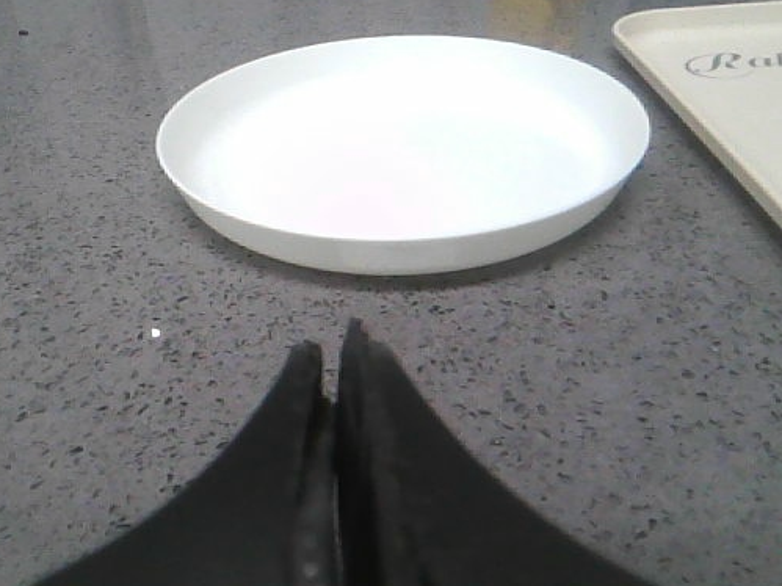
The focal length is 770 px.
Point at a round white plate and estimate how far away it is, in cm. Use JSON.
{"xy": [405, 148], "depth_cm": 31.8}
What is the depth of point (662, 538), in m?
0.15
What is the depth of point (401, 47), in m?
0.38
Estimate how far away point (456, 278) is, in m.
0.24
